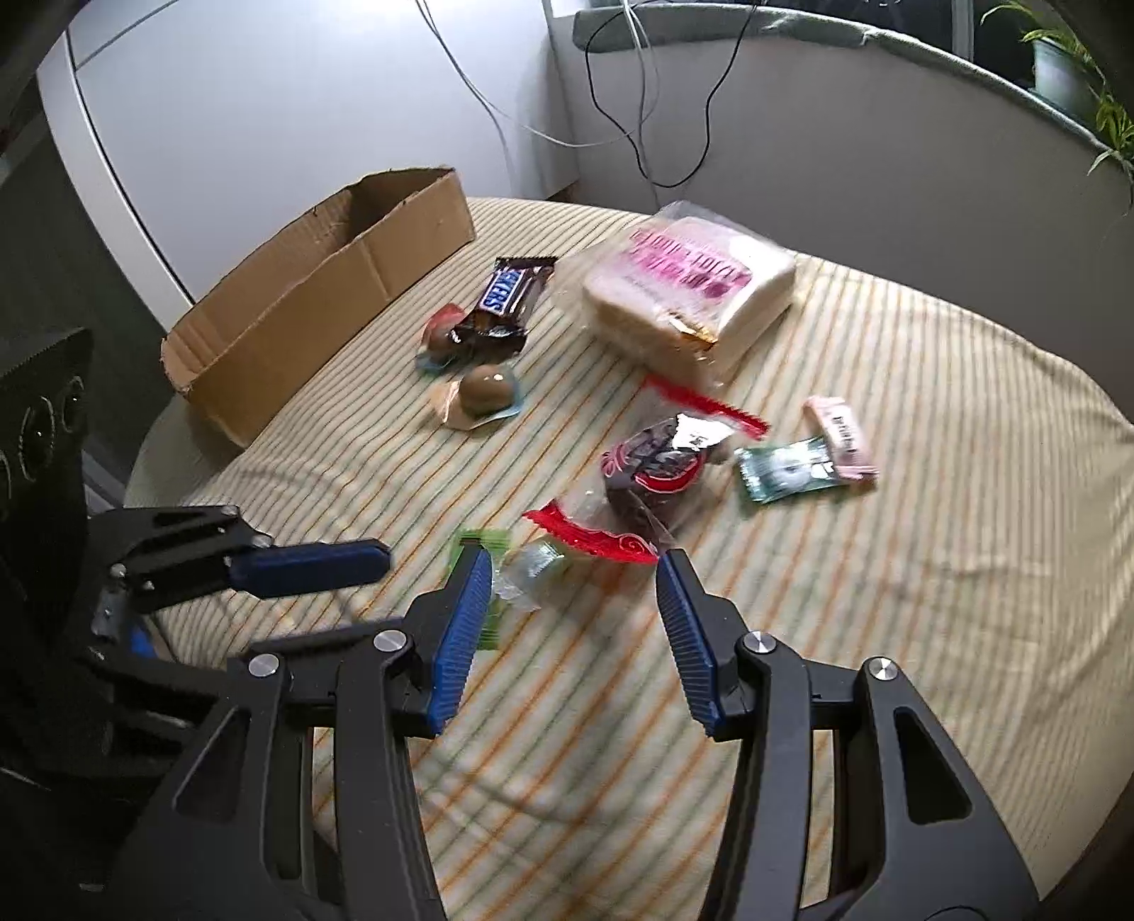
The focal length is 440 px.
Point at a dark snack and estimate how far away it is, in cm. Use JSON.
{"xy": [651, 468], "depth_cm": 14.3}
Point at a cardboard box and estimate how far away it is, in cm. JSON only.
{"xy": [257, 337], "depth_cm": 20.5}
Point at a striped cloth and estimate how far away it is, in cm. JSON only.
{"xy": [573, 791], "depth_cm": 10.8}
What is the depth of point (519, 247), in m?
0.299
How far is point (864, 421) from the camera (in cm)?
16.8
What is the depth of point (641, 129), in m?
0.520
